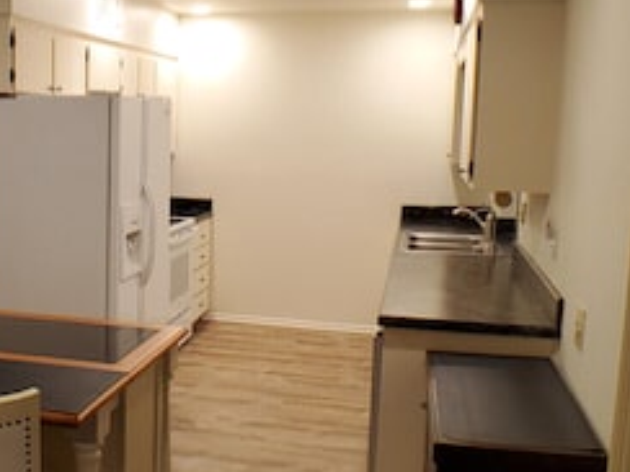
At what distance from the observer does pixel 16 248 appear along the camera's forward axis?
4038 millimetres

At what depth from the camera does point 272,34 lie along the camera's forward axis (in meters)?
6.72

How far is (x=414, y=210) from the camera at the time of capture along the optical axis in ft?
22.0

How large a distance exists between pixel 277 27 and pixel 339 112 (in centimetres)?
79

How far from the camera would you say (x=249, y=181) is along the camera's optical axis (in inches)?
270

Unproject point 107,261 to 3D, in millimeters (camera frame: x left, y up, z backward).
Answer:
(954, -119, -3990)

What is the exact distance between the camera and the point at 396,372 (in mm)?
3292

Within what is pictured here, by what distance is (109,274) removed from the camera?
4004 millimetres

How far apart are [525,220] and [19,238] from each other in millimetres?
2435

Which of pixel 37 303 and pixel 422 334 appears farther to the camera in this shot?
pixel 37 303

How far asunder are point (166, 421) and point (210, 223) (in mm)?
4048

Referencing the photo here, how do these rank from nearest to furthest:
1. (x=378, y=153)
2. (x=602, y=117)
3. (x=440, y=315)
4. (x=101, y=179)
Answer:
1. (x=602, y=117)
2. (x=440, y=315)
3. (x=101, y=179)
4. (x=378, y=153)

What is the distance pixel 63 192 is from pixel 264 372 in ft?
6.97

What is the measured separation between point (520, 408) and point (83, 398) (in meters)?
1.24

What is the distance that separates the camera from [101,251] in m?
3.99

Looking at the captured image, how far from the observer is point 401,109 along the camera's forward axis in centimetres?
666

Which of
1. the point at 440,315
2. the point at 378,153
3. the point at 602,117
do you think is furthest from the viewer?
the point at 378,153

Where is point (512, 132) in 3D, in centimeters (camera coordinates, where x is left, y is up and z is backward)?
(-71, 38, -350)

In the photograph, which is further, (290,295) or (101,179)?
(290,295)

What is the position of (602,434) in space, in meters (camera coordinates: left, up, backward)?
(-0.71, -0.50, -2.43)

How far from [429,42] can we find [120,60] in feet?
7.57

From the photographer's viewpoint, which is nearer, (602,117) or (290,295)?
(602,117)

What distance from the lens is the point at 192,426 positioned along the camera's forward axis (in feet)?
14.7
